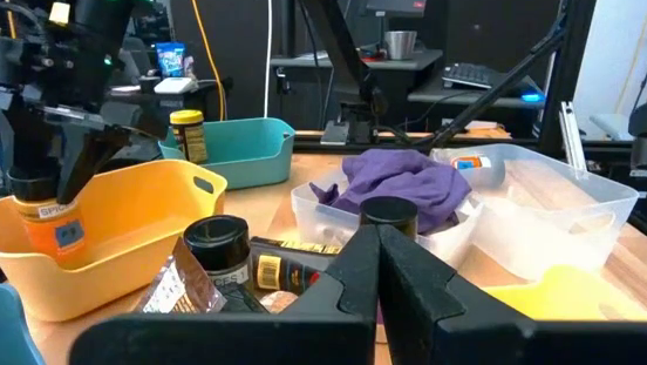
> I need to know which is nearer the camera, the spot at (74, 20) or the spot at (375, 47). Answer in a sentence.
Looking at the spot at (74, 20) and the spot at (375, 47), the camera sits closer to the spot at (74, 20).
> Estimate the distance that separates the orange label at pixel (46, 216) and the spot at (606, 56). Roughly is fine. Reply in plain English.
Straight-line distance, the orange label at pixel (46, 216) to the spot at (606, 56): 316 centimeters.
> Check: the orange label at pixel (46, 216) nearer than 65 centimeters to camera? Write 1 for yes and 0 for no.
1
> Can you tell how far the spot at (318, 306) is from the camera? Roughly is fine. Answer in a sentence.
The spot at (318, 306) lies at roughly 6 centimeters from the camera.
> Which one's nearer, the spot at (21, 263) or the spot at (606, 56)? Answer in a sentence.
Checking the spot at (21, 263) against the spot at (606, 56), the one with less depth is the spot at (21, 263).
> From the camera, how far is the spot at (477, 6)? Roughly is fine. Answer in a sentence.
Relative to the camera, the spot at (477, 6) sits at a depth of 244 centimeters.
